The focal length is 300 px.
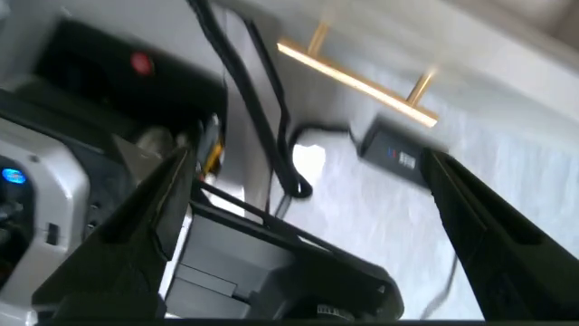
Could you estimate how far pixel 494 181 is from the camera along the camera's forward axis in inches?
28.50

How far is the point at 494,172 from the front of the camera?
28.19 inches
